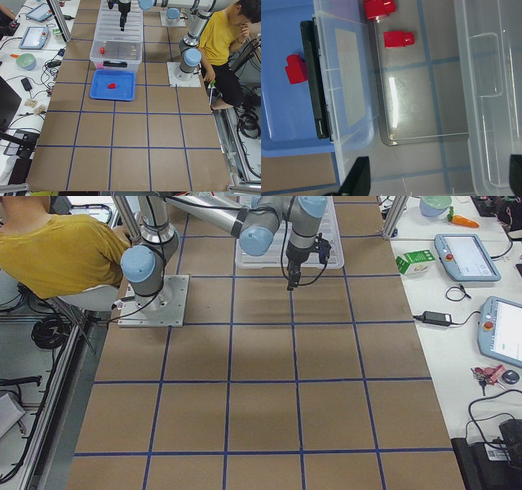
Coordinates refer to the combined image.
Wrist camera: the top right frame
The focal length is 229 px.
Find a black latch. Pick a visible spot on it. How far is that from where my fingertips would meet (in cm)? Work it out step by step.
Where the fingertips would meet: pixel (438, 160), depth ~ 16.0 cm
Black latch: pixel (313, 82), depth ~ 33.4 cm
Forward = object depth - fingertip depth = 33.4 - 16.0 = 17.4 cm
Right of the fingertips ~ -16.9 cm
Down from the fingertips ~ -5.1 cm
Distance = sqrt(forward**2 + right**2 + down**2) = sqrt(17.4**2 + (-16.9)**2 + (-5.1)**2) = 24.8 cm
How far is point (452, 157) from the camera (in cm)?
49.0
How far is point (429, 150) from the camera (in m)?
0.490
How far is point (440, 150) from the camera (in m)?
0.489
